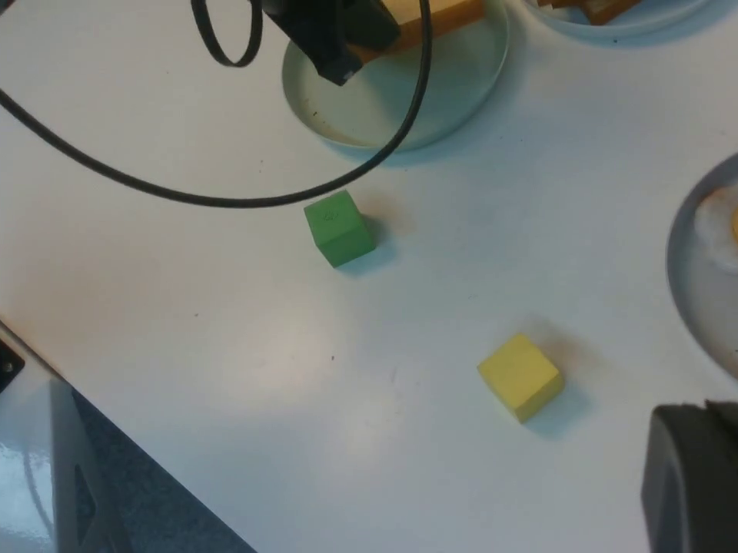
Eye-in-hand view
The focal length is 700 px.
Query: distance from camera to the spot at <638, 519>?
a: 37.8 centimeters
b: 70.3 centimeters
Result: a
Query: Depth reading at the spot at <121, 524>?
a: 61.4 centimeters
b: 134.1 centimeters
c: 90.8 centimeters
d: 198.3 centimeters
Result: a
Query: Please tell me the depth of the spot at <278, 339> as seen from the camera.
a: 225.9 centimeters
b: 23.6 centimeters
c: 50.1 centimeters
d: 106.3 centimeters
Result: c
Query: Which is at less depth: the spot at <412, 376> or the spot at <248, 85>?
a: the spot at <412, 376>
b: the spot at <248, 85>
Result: a
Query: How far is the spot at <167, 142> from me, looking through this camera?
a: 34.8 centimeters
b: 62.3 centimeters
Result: b
